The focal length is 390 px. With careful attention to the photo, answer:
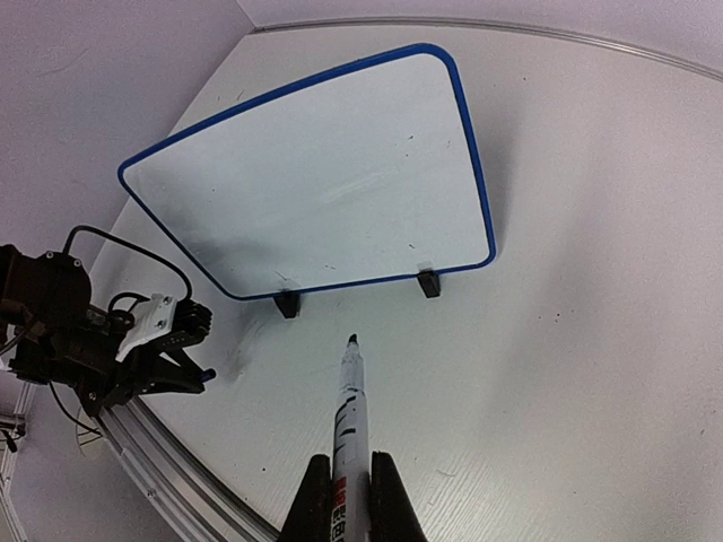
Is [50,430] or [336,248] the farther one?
[50,430]

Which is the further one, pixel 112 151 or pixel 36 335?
pixel 112 151

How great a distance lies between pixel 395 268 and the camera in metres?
0.365

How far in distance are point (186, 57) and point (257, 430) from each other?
74.1 cm

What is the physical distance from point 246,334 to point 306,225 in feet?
0.588

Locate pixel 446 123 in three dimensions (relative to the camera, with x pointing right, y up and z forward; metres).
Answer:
(0.062, 0.097, 0.238)

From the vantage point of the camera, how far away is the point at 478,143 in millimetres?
415

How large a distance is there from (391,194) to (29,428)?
862 mm

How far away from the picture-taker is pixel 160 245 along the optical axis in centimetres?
58.2

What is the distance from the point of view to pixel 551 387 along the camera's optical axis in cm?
29.9

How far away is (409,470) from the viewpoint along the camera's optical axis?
321 mm

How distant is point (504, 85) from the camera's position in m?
0.430

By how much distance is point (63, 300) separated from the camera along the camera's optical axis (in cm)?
23.5

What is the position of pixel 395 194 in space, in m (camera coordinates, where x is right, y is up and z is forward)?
(0.033, 0.060, 0.297)

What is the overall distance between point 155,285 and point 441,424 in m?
0.462

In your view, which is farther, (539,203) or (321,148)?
(539,203)

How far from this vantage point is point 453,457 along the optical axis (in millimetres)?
310

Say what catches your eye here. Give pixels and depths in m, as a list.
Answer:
- white marker [350,418]: 0.106 m
